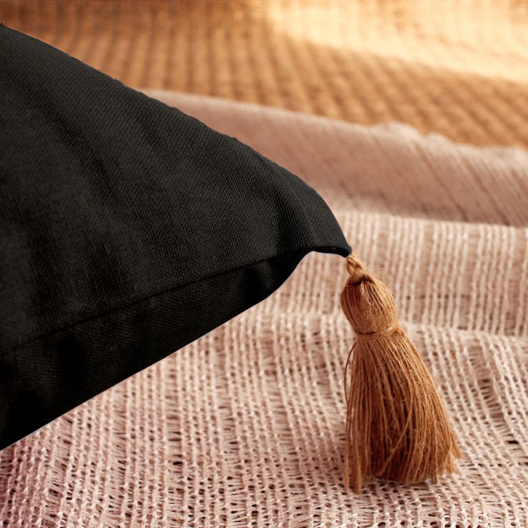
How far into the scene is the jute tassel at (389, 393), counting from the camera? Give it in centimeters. Maybe 35.9 centimeters.
